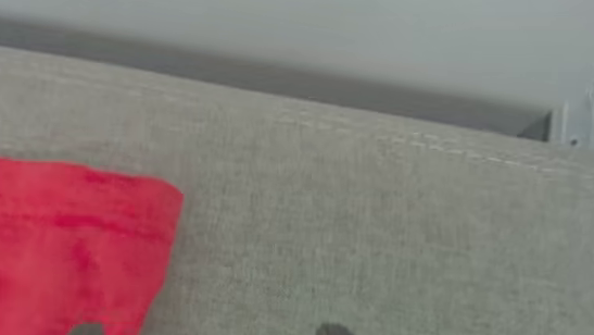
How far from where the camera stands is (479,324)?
6.17 inches

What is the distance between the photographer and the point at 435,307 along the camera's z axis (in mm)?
157

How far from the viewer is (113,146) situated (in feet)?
0.553

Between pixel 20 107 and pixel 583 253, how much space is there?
0.596 ft

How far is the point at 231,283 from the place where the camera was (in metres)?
0.152

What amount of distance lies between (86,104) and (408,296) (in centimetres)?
11.9

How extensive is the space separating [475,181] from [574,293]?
4.3cm

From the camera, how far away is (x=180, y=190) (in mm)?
163

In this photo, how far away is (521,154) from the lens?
0.187 meters

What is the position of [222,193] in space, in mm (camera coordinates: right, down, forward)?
(-23, 7, 165)

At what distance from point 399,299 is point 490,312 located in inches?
1.03

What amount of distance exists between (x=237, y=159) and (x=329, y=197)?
0.031m

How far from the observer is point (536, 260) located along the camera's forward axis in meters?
0.168

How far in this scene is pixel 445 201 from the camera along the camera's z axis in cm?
17.3

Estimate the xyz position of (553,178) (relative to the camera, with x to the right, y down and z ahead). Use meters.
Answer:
(0.078, 0.005, 0.182)

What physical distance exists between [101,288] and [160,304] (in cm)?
1.8

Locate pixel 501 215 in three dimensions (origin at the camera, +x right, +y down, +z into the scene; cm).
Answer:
(6.0, 1.5, 17.3)

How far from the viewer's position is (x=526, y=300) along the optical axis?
0.531 ft
